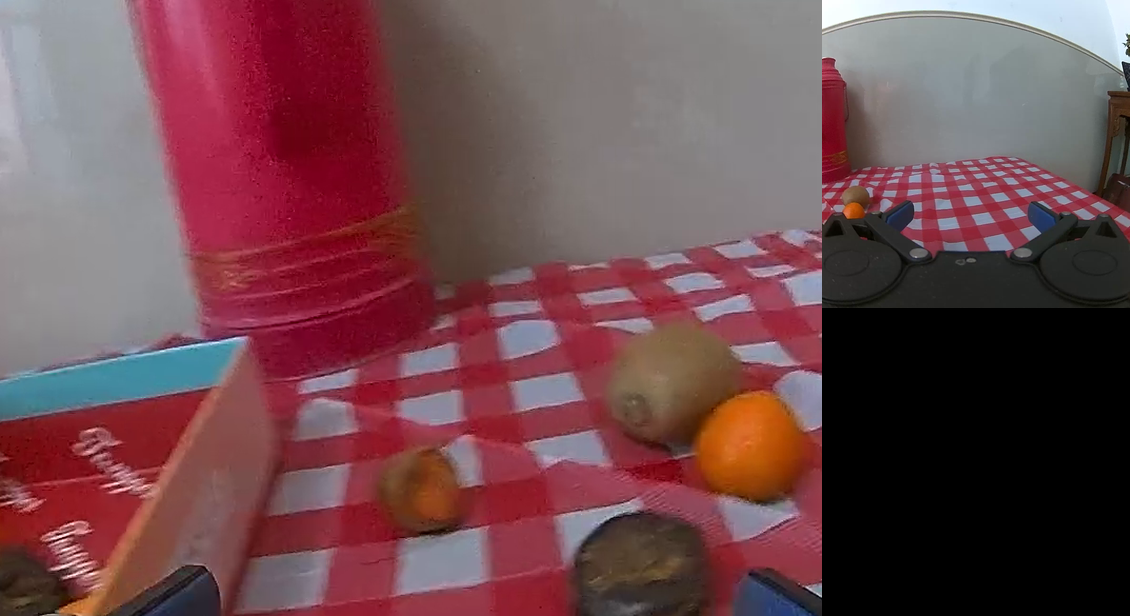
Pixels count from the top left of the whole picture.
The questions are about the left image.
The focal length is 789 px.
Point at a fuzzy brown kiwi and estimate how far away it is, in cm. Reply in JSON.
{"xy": [671, 381], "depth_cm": 28.9}
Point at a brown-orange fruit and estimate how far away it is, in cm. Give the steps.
Position in the image: (423, 489)
Endpoints: (376, 502), (460, 483)
Apparent span = sqrt((460 - 376)**2 + (502 - 483)**2) = 86 px
True span ~ 3.0 cm
Depth = focal length * true span / apparent span = 789 * 3.0 / 86 = 27.5 cm
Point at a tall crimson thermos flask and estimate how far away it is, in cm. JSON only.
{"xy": [271, 78], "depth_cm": 36.5}
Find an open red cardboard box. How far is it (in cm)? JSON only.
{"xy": [144, 436], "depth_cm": 34.6}
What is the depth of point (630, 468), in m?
0.30
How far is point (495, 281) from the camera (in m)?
0.53
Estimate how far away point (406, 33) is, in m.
0.52
